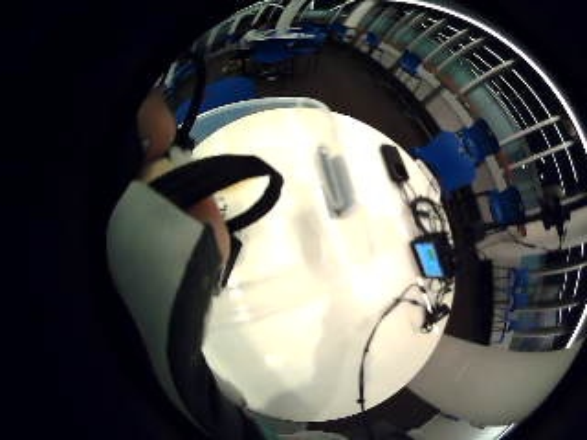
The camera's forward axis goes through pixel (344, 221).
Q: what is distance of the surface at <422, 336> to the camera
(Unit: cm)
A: roughly 32.8 centimetres
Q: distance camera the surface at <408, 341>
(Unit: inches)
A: roughly 12.3 inches
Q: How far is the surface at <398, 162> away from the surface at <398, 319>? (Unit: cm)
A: roughly 45.1 centimetres
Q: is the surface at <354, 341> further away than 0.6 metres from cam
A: no
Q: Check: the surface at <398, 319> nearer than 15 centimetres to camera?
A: no
